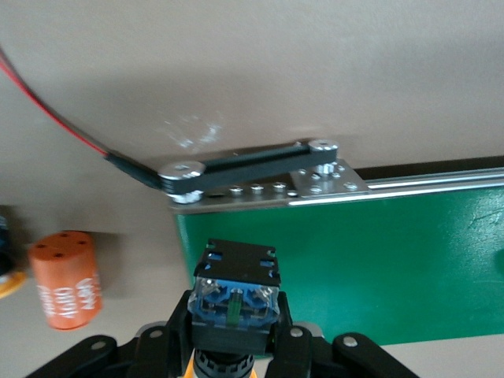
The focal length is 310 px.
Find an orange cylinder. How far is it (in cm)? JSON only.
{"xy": [68, 279], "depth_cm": 25.6}
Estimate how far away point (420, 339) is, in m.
0.264
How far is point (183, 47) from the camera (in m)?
0.220
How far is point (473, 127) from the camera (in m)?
0.260
